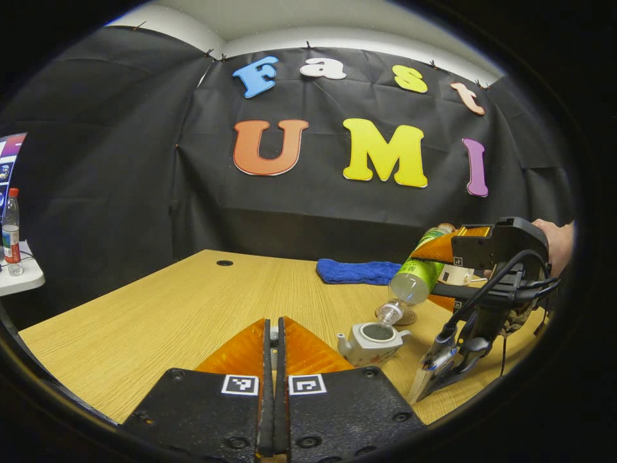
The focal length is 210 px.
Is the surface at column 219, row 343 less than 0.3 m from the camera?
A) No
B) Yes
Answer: B)
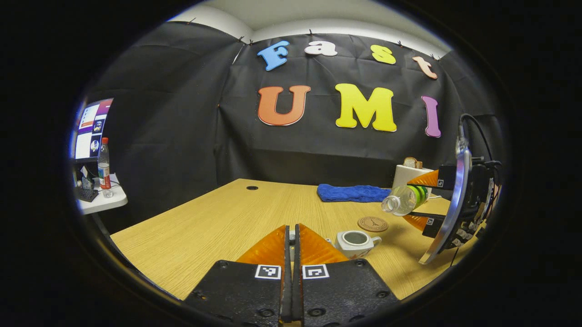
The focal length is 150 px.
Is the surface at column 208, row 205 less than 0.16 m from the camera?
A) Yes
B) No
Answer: B)
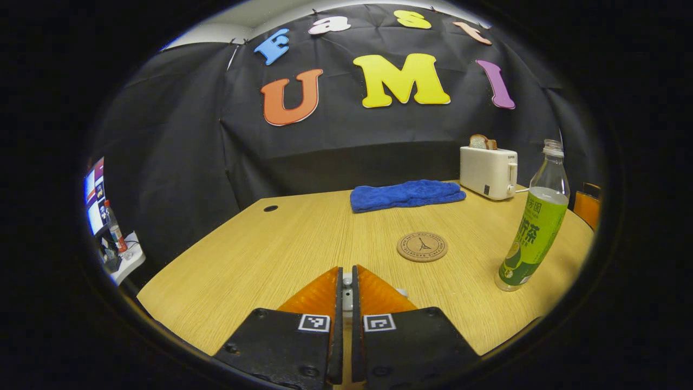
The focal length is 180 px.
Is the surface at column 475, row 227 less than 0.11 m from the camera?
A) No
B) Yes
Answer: A)
